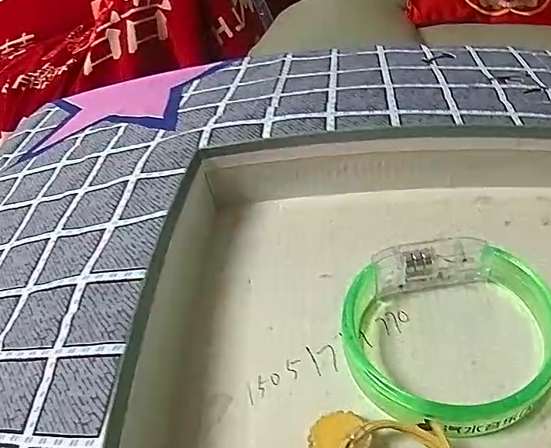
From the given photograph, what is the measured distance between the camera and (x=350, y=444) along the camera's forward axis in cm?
12.3

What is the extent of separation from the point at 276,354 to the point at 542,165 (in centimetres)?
15.8

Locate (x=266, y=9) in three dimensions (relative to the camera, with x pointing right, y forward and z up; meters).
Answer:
(-0.025, 0.791, 0.384)

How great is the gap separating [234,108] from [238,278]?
176mm

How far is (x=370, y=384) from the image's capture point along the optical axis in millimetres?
138

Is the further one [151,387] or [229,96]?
[229,96]

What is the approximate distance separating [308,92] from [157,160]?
0.116 meters

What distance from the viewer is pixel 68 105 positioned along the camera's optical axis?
0.449 meters

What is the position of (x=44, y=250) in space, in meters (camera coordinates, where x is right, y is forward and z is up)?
(-0.134, 0.255, -0.008)

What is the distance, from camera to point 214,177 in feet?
0.752

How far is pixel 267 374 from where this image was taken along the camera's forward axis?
0.525 ft

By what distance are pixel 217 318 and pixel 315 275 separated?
0.043 m

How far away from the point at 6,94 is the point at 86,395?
3.174ft

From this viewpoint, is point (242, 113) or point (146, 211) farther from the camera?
point (242, 113)

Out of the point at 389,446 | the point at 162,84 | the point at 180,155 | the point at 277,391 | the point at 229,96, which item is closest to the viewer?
the point at 389,446

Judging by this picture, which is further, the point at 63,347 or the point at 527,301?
the point at 63,347

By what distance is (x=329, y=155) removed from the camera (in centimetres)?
22.3

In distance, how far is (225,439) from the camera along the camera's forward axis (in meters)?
0.143

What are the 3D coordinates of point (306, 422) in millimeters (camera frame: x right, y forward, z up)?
(9, 143, -63)

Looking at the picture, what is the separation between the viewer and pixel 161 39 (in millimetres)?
784

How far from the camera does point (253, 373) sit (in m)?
0.161

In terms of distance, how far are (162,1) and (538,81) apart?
625 millimetres

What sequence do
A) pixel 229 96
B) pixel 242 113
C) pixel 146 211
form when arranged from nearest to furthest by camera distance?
pixel 146 211, pixel 242 113, pixel 229 96
